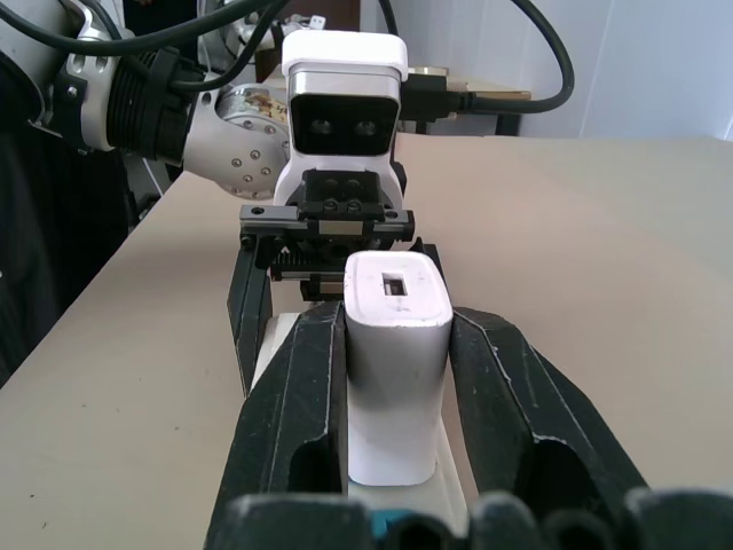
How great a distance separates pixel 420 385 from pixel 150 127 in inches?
8.47

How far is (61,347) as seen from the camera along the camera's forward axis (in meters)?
0.218

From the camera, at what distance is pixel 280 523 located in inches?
1.86

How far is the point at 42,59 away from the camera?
0.714ft

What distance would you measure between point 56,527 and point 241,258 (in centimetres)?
11.4

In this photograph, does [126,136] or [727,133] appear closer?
[126,136]

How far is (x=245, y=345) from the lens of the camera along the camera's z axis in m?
0.168

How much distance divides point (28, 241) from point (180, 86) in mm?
712

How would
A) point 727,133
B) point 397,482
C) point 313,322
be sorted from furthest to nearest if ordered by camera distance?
point 727,133, point 397,482, point 313,322

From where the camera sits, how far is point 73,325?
0.763 ft

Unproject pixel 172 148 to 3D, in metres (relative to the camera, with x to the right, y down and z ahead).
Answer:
(-0.104, -0.070, 0.248)

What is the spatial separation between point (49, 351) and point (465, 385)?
0.704 ft

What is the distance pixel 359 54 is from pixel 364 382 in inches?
4.85

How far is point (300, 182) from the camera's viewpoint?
20.3 cm

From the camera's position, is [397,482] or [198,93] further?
[198,93]

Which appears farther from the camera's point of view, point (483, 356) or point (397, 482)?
point (397, 482)

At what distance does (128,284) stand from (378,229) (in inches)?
6.57

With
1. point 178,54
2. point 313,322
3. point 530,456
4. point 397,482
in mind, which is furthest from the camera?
point 178,54

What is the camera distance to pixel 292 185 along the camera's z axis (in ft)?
0.676

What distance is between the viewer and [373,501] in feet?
0.357

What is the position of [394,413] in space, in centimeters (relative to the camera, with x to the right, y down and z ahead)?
(0.8, 3.0, 10.0)

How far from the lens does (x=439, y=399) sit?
10.1cm

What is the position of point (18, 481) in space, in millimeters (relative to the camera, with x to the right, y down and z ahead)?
(-118, 72, 155)
